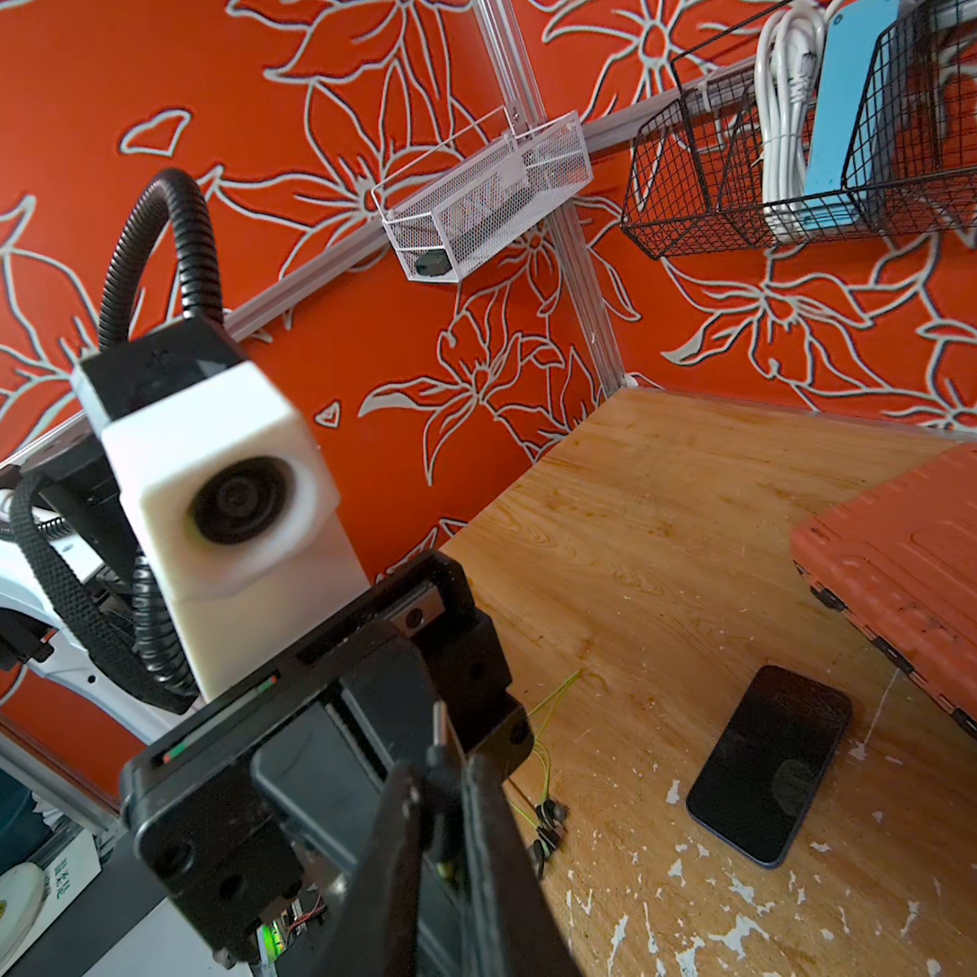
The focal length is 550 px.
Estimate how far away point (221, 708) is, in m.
0.155
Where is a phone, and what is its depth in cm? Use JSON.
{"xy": [767, 764], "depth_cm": 43.3}
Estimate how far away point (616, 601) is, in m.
0.627
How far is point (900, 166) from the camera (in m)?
0.483
